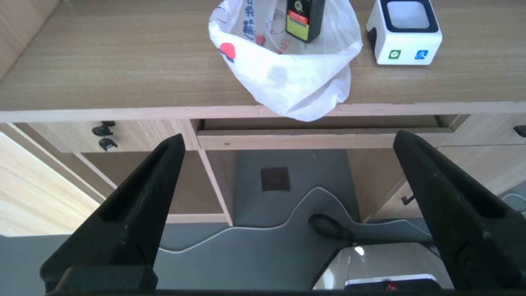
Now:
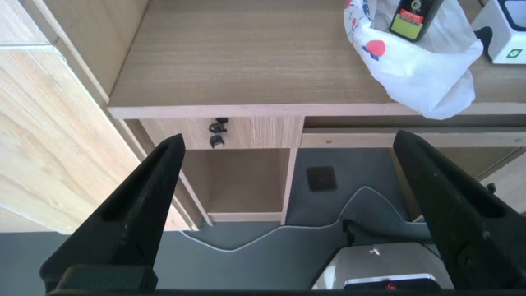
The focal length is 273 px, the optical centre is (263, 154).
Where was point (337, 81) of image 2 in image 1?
[216, 84]
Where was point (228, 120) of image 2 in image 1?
[114, 123]
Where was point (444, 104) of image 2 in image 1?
[306, 105]
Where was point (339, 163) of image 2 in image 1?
[294, 163]
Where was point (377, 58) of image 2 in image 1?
[232, 60]
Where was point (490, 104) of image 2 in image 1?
[364, 104]
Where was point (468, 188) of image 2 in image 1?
on the gripper
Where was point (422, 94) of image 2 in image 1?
[277, 96]
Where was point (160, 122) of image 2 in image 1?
[49, 125]
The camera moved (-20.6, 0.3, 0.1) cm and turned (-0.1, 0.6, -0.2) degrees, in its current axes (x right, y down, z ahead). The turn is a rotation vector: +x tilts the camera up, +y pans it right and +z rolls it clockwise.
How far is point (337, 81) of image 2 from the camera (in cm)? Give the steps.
Same point in image 1: (216, 84)
Lens distortion: small
Without the rotation = (216, 84) rotated by (0.1, -0.6, 0.2) degrees = (213, 83)
Disparity in x = 213 - 337 = -124 px
Pixels from centre = 213 - 263 = -50 px
Depth = (focal length * move right - pixels from centre * move ahead) / disparity = (273 * (-20.6) - (-50) * 0.1) / (-124) = (-5623.8 - (-5)) / (-124) = -5618.8 / (-124) = 45.3 cm
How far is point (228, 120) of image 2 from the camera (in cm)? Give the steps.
Same point in image 1: (114, 123)
Lens distortion: small
Without the rotation = (114, 123) rotated by (0.1, -0.6, 0.2) degrees = (110, 122)
Disparity in x = 110 - 228 = -118 px
Pixels from centre = 110 - 263 = -153 px
Depth = (focal length * move right - pixels from centre * move ahead) / disparity = (273 * (-20.6) - (-153) * 0.1) / (-118) = (-5623.8 - (-15.3)) / (-118) = -5608.5 / (-118) = 47.5 cm
